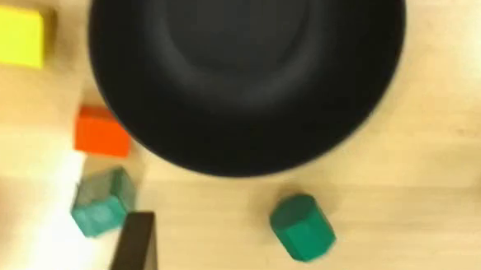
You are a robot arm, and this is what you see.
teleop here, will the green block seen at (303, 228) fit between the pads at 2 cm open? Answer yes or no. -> no
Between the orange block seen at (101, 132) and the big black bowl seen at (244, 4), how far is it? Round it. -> approx. 12 cm
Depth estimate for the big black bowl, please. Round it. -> approx. 37 cm
